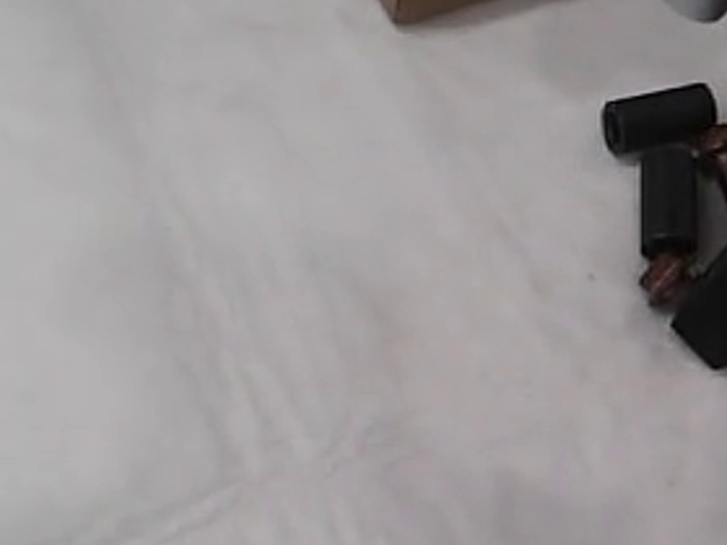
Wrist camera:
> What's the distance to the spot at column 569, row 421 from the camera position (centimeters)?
From where the picture was taken, the spot at column 569, row 421 is about 37.3 cm away.
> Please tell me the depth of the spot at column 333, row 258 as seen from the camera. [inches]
Along the camera's viewing axis, the spot at column 333, row 258 is 15.5 in out.
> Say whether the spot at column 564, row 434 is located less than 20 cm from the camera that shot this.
no
